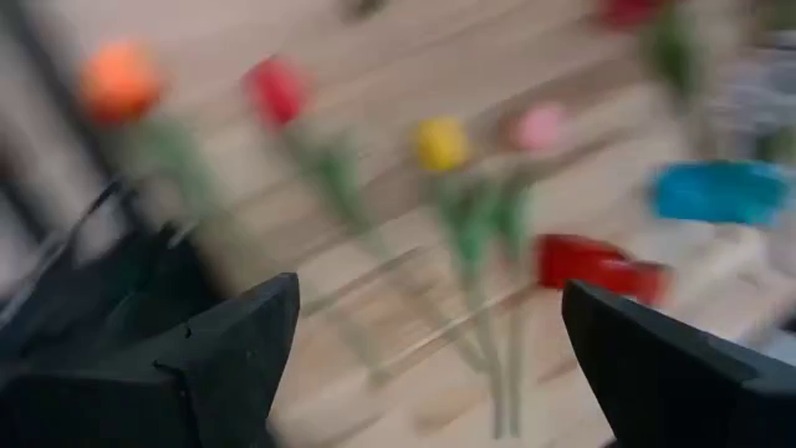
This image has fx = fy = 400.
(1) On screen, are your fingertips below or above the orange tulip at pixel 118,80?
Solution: In the photo, the fingertips are below the orange tulip at pixel 118,80.
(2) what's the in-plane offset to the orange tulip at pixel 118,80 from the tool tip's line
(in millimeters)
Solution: Roughly 195 millimeters to the left and 57 millimeters up.
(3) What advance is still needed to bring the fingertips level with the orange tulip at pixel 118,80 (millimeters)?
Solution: 180 millimeters forward.
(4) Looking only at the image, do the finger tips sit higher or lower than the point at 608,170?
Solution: In the image, the finger tips appear lower than the point at 608,170.
